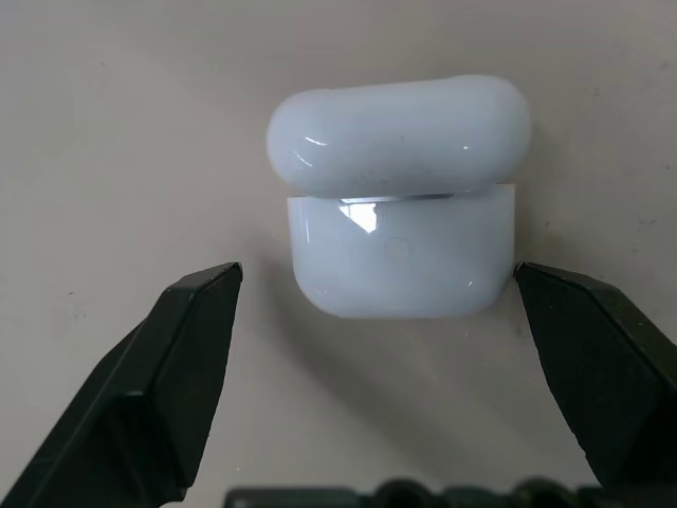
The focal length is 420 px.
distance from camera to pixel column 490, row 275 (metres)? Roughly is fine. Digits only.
0.08

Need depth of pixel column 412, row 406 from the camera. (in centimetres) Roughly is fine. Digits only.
11

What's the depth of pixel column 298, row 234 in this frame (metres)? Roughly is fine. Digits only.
0.09

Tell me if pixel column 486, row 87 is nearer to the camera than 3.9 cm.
no

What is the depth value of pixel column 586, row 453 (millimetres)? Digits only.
73

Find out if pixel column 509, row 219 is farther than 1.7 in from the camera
yes

